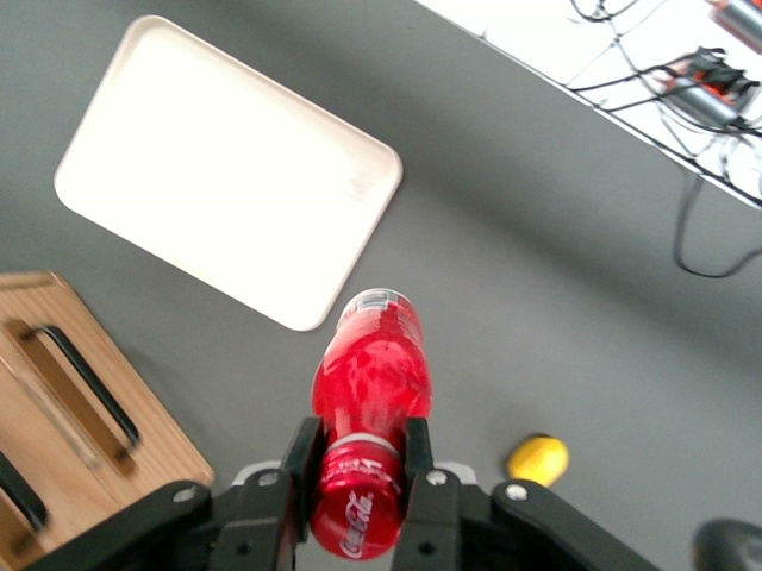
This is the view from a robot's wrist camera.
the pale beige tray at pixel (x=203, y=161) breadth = 26.9 cm
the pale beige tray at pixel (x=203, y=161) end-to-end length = 39.0 cm
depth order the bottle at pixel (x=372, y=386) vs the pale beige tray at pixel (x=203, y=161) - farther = The pale beige tray
